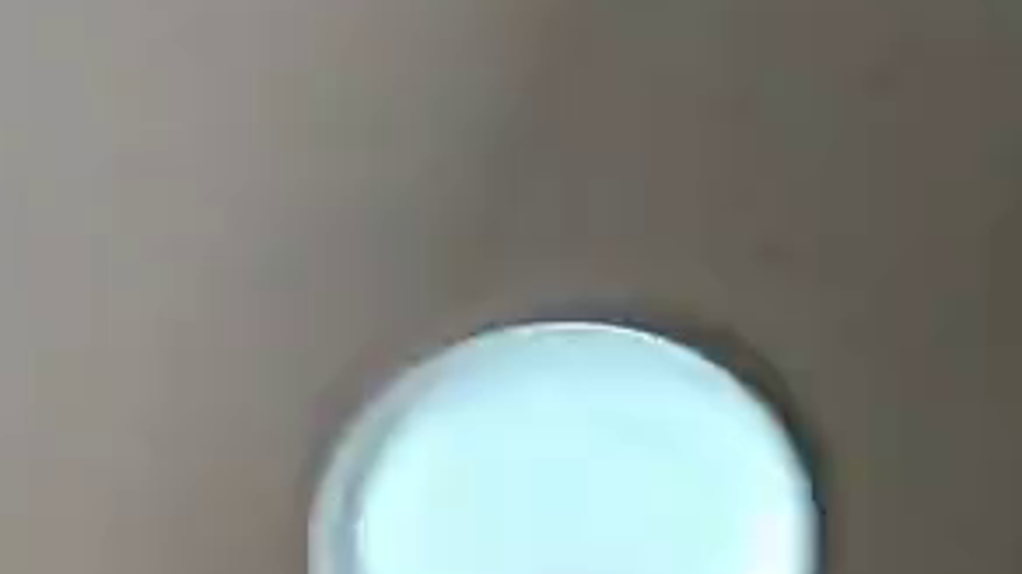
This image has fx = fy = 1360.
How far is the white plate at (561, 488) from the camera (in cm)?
50.9
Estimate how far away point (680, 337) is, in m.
0.508
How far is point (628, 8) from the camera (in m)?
0.484
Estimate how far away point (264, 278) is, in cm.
50.3
